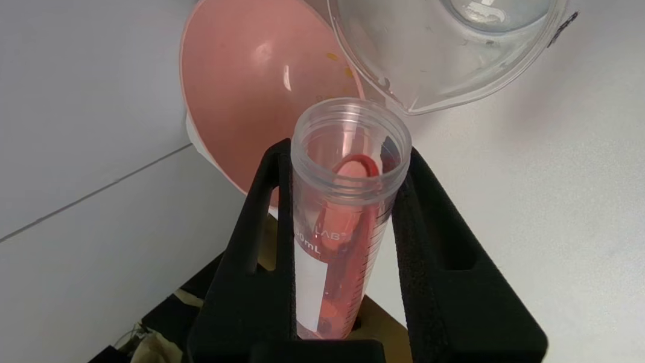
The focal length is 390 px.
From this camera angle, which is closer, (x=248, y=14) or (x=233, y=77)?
(x=248, y=14)

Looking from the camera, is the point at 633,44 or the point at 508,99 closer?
the point at 633,44

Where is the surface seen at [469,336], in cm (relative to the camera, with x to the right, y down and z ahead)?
(2.4, 2.6, 6.7)

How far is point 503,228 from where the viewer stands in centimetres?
27.6

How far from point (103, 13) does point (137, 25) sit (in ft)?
0.10

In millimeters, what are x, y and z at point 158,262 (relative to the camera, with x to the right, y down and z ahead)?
(-255, 125, 600)

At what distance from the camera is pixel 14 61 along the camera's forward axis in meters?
0.23

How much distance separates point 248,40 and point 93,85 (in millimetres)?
133

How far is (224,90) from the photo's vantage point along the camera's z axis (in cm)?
29.1

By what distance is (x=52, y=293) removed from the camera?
1.393 feet

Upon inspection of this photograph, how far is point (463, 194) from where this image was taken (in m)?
0.28

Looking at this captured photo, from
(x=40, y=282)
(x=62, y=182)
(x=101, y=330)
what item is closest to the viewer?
(x=62, y=182)

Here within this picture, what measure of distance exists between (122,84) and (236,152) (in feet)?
0.39

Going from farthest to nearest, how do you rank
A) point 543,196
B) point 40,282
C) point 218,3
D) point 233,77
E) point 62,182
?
point 40,282 > point 62,182 > point 233,77 > point 543,196 > point 218,3

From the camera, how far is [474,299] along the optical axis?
2.85 inches

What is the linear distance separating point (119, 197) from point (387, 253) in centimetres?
28.8

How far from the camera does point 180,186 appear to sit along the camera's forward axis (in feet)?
1.66

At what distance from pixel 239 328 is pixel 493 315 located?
4.5cm

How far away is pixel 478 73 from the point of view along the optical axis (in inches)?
9.12

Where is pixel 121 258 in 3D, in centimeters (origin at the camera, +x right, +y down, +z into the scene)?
(-26.2, 10.0, 50.0)

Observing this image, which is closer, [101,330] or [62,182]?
[62,182]

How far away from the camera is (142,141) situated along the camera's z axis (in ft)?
1.26

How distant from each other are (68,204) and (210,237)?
0.36 meters
